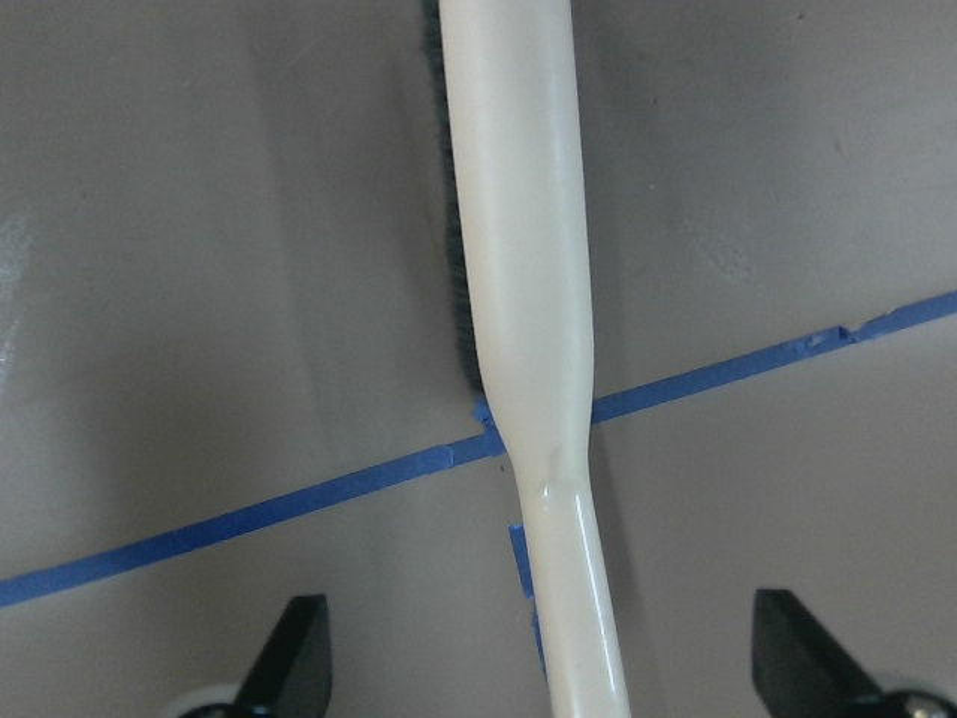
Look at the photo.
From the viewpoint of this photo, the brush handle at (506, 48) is 19.2 cm away.
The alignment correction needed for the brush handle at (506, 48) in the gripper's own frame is 0.6 cm left and 14.0 cm up.
